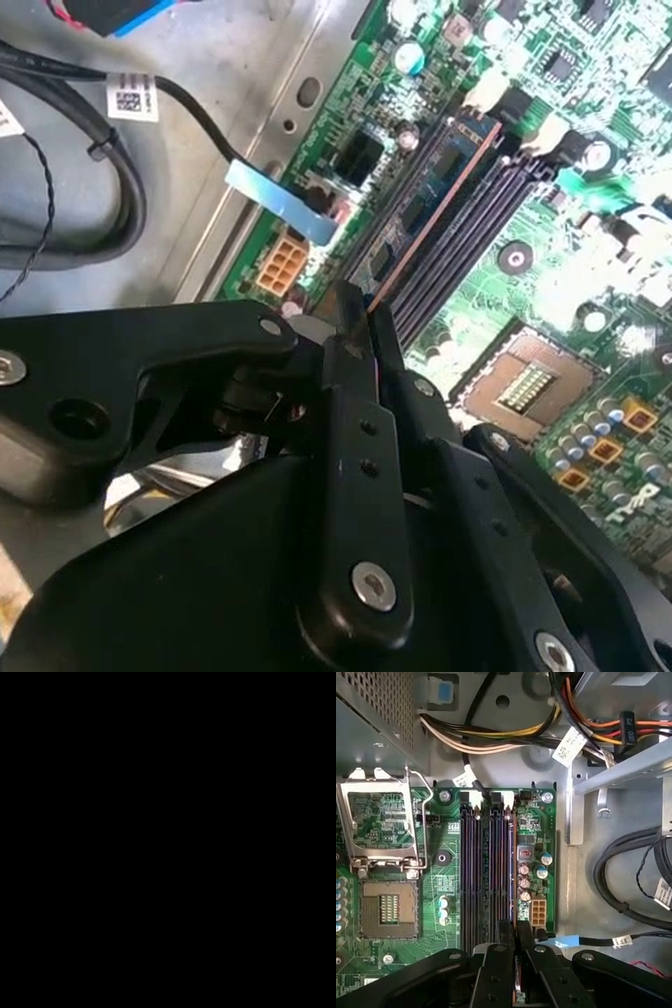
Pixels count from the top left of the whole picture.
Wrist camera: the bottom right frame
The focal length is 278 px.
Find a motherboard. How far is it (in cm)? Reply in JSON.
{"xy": [376, 883], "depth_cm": 19.2}
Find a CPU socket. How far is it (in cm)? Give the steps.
Location: (386, 906)
Opposite edges: (360, 910), (417, 910)
Span in the image = 417 - 360 = 57 px
Actual span: about 3.9 cm
Depth = focal length * actual span / span in the image = 278 * 3.9 / 57 = 19.0 cm
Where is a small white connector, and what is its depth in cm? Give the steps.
Location: (538, 912)
Opposite edges: (538, 899), (538, 927)
Span in the image = 927 - 899 = 28 px
Actual span: about 1.8 cm
Depth = focal length * actual span / span in the image = 278 * 1.8 / 28 = 17.9 cm
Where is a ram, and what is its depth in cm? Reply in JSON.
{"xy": [514, 883], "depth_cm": 18.4}
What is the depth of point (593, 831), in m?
0.211
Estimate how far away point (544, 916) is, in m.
0.189
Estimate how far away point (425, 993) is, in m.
0.091
